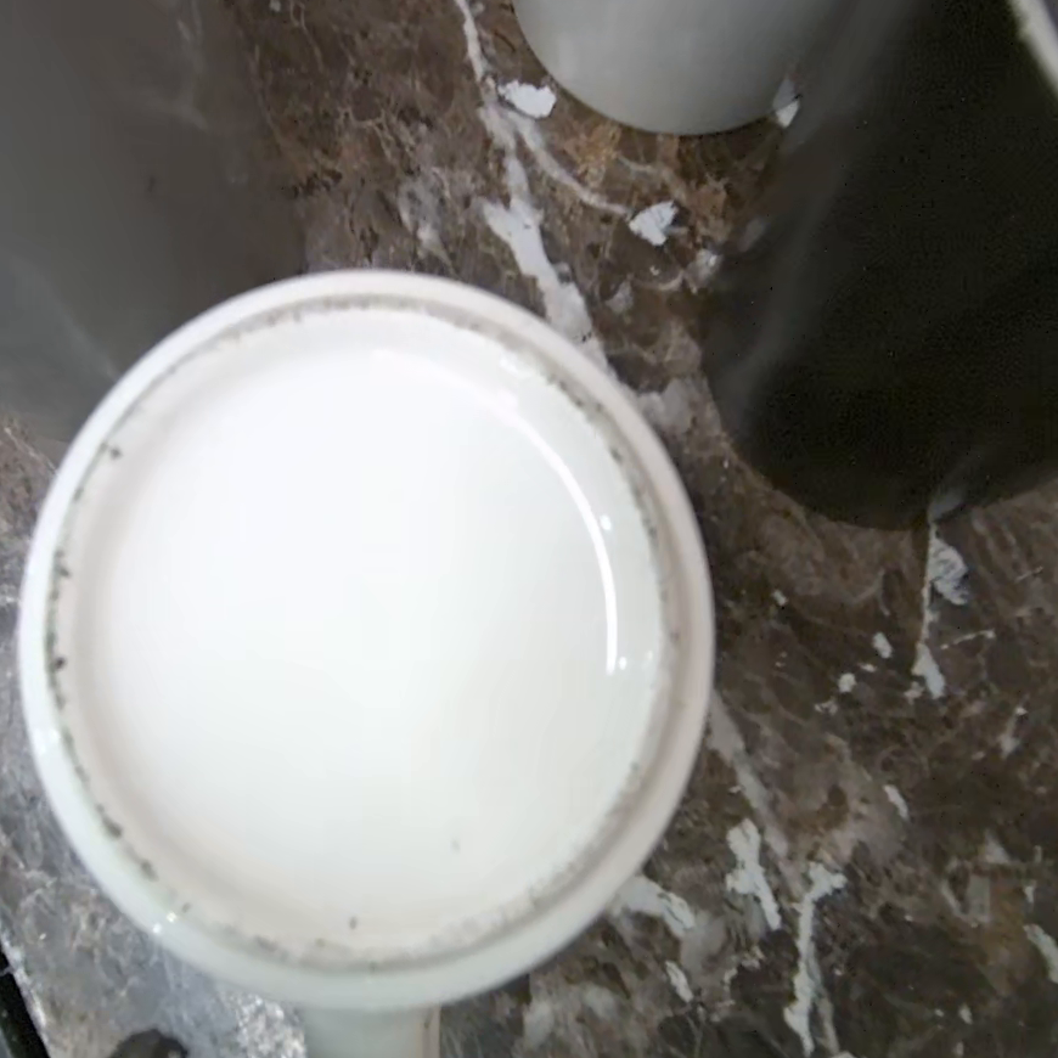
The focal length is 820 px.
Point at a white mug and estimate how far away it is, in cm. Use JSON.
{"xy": [371, 629], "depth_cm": 9.0}
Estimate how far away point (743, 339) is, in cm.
15.7
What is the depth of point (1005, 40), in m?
0.083
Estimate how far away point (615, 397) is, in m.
0.093
